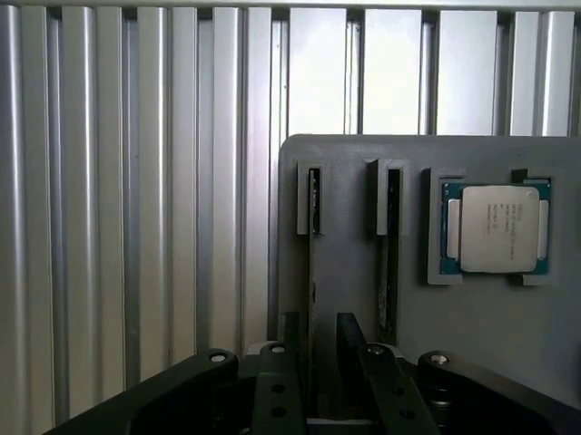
In three-dimensional space, how far apart are point [50, 351] and point [357, 160]?
(A) 19.9 cm (B) 12.6 cm (C) 8.0 cm
(A)
I want to know how far point [334, 25] is from the camera.
(A) 12.3 cm (B) 8.0 cm (C) 19.0 cm (D) 5.2 cm
(C)
How far is point [312, 49] from where the picture was taken?
(A) 19.1 cm (B) 41.4 cm (C) 89.9 cm
(A)
